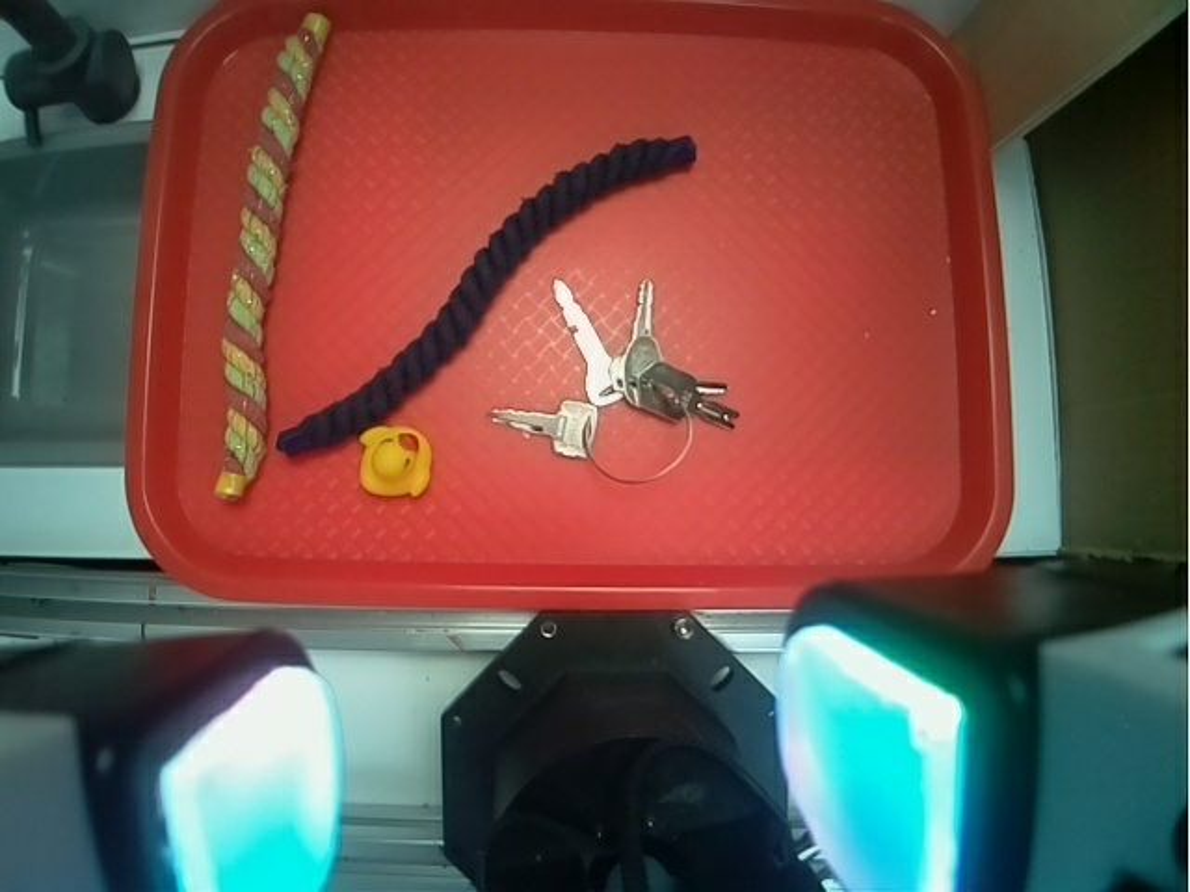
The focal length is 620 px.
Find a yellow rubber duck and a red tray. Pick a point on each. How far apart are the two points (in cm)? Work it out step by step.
Yellow rubber duck: at (393, 463), depth ≈ 26.6 cm
Red tray: at (874, 502), depth ≈ 28.3 cm
Difference across the image ≈ 22.0 cm
Depth difference = 28.3 − 26.6 = 1.7 cm
Straight-line distance = √(difference across the image² + depth difference²) = √(22.0² + 1.7²) = 22.1 cm
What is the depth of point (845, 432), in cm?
28.5
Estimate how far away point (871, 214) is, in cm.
29.3
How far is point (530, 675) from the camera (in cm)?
26.1
